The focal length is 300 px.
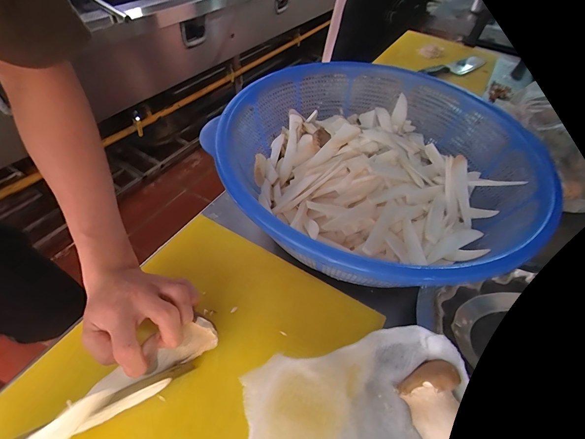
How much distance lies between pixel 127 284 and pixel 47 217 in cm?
152.8

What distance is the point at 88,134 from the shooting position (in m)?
0.338

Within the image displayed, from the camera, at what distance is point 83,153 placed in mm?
330

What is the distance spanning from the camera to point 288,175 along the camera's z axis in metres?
0.467

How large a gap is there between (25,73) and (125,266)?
0.713 ft

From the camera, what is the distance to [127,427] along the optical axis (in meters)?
0.276

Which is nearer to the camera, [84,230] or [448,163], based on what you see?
[84,230]

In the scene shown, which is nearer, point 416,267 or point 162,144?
point 416,267

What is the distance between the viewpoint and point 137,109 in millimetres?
1292

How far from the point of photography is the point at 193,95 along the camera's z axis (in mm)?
1499

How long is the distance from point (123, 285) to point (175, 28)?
6.327 ft

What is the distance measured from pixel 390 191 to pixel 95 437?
42.2 centimetres

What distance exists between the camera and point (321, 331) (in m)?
0.345

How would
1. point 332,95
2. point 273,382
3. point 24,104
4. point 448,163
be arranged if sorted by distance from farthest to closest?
point 332,95 > point 448,163 > point 24,104 > point 273,382

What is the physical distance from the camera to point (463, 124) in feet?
1.766

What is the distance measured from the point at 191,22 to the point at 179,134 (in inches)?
26.70

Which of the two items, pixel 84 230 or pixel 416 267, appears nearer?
pixel 416 267

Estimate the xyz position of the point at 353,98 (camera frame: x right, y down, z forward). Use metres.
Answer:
(0.118, -0.233, 0.575)

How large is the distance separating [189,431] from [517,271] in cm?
44.4

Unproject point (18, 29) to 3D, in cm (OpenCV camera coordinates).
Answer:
(-21.4, -14.9, 23.3)

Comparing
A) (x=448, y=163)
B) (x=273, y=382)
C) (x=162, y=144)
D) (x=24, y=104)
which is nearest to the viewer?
(x=273, y=382)

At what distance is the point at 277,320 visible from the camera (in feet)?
1.144

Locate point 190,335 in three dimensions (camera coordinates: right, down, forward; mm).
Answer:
(-100, 115, 294)
